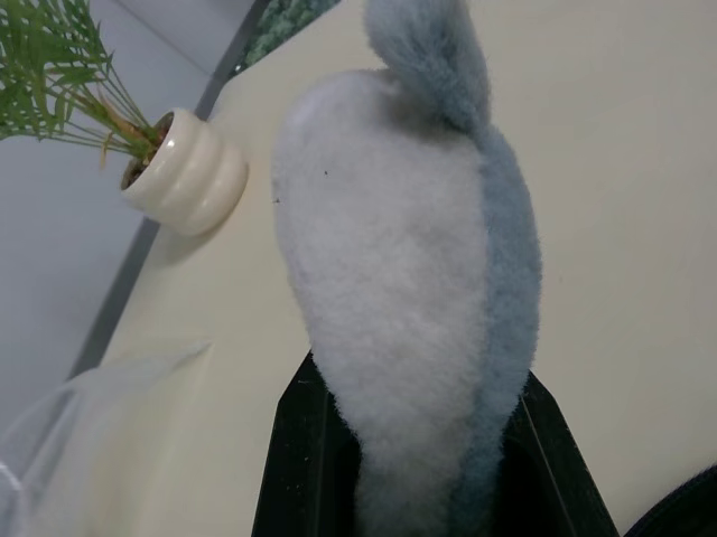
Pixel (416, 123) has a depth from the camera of 0.062 m.
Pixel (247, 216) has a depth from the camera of 0.360 m.
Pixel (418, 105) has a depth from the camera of 0.062 m.
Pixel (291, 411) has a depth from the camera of 0.064 m.
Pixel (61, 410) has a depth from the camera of 0.320 m.
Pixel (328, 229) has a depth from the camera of 0.062 m.
